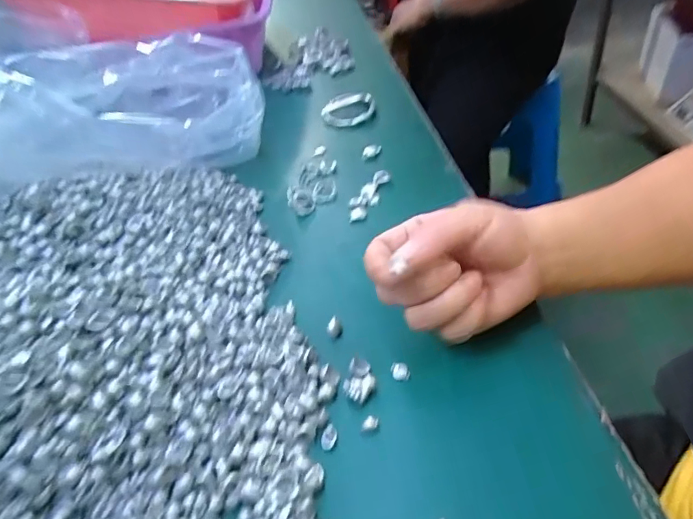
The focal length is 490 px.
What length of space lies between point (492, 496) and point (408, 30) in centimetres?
80.7

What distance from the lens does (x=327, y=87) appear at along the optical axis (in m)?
0.601

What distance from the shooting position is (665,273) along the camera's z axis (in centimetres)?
30.1

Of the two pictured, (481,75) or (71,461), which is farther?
(481,75)

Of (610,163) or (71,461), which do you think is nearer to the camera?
(71,461)

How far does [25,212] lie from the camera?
383mm

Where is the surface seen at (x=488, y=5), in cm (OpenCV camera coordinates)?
(24.8, -44.3, 82.8)

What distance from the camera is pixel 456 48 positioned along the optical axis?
2.958 feet

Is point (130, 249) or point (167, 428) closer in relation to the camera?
point (167, 428)

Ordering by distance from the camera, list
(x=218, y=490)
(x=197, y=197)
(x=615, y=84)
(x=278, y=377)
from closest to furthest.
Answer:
(x=218, y=490) < (x=278, y=377) < (x=197, y=197) < (x=615, y=84)

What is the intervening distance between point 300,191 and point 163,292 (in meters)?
0.155

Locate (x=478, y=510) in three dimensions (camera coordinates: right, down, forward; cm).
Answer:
(6.8, 13.0, 24.7)

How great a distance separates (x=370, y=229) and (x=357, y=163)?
0.095 meters

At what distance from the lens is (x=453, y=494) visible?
254 millimetres

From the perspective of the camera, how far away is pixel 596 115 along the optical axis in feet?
5.366

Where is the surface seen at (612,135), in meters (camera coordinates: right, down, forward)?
(0.952, -0.445, 1.665)

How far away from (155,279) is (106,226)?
0.073 meters

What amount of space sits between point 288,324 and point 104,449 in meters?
0.126

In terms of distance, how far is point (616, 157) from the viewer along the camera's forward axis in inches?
61.30

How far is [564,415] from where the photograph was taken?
26.9 centimetres

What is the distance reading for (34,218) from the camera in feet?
1.246

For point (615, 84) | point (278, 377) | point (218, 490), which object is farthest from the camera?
point (615, 84)

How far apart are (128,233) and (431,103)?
30.83 inches
